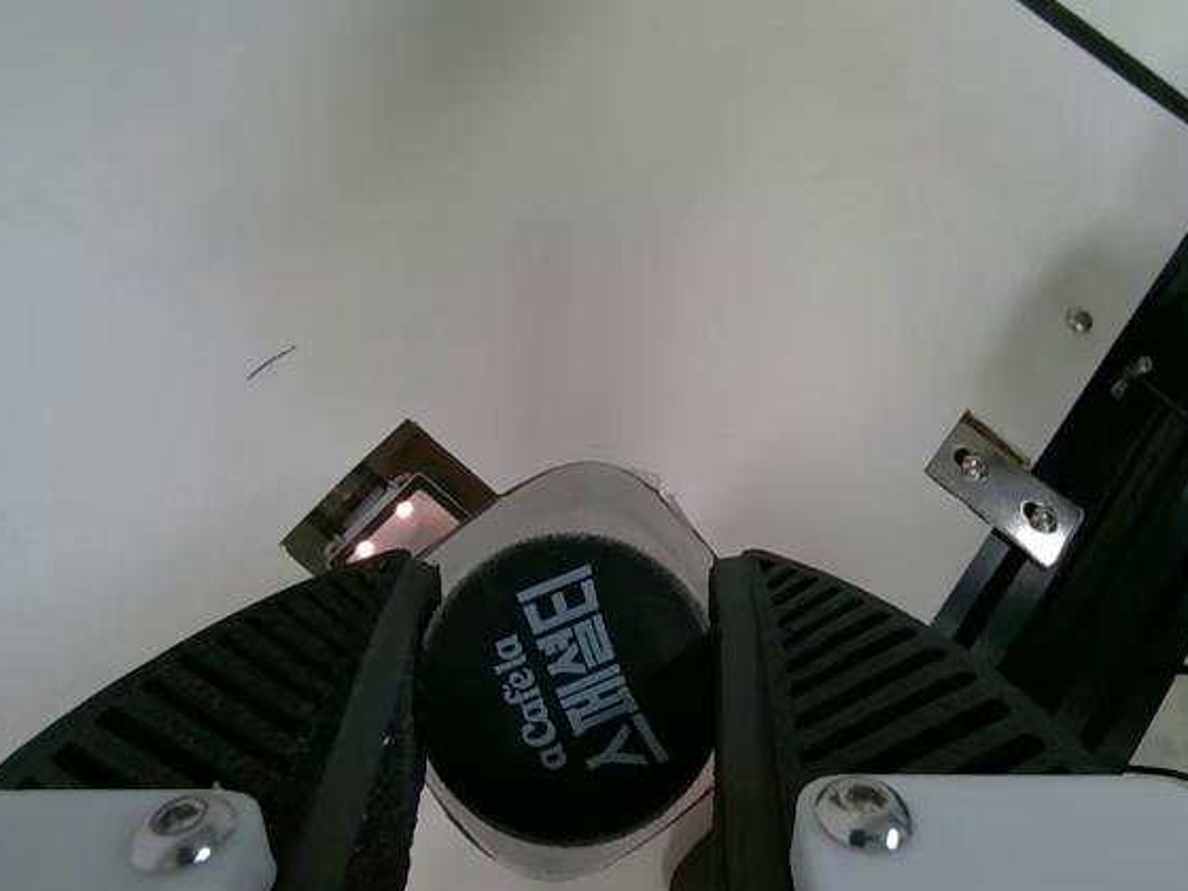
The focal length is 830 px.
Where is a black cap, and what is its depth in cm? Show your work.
Position in the image: (565, 709)
Opposite edges: (567, 535), (567, 843)
Span in the image = 843 - 535 = 308 px
Actual span ~ 4.1 cm
Distance = focal length * actual span / span in the image = 830 * 4.1 / 308 = 11.0 cm
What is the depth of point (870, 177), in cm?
39.8
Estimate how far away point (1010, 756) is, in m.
0.08
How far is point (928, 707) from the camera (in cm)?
8.8
